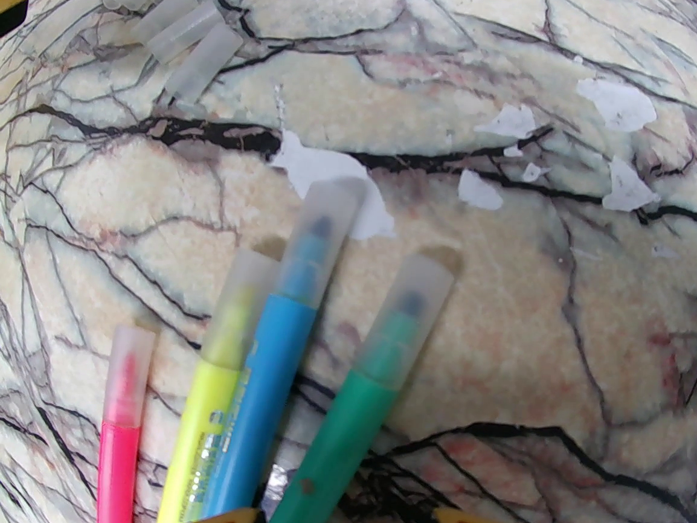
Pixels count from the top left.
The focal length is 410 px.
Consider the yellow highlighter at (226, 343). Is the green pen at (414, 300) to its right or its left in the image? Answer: right
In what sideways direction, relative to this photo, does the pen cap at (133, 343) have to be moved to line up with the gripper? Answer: right
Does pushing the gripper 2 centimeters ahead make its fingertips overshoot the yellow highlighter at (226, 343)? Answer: no
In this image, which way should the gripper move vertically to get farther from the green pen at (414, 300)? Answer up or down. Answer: down
